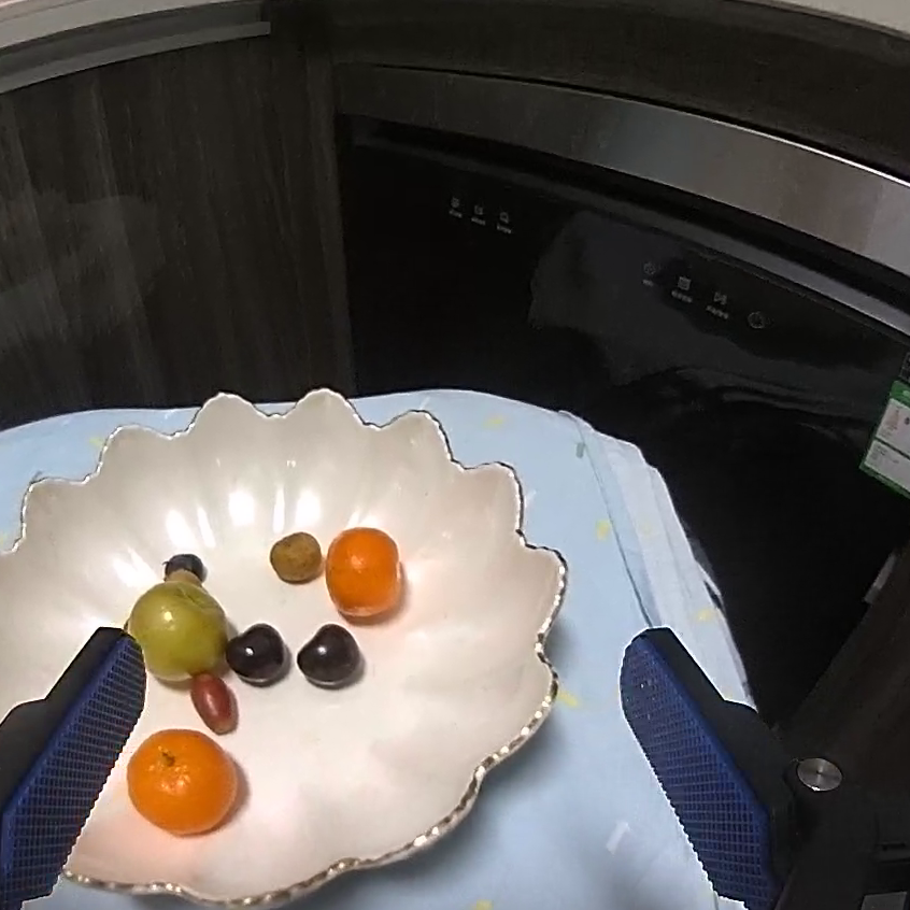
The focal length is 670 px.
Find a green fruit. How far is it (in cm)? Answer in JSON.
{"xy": [179, 627], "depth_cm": 28.2}
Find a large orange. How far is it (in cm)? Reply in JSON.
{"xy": [185, 783], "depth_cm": 23.0}
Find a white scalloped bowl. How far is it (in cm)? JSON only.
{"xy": [352, 778], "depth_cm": 26.0}
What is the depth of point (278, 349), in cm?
75.6
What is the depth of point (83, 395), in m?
0.63
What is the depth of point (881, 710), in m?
0.36
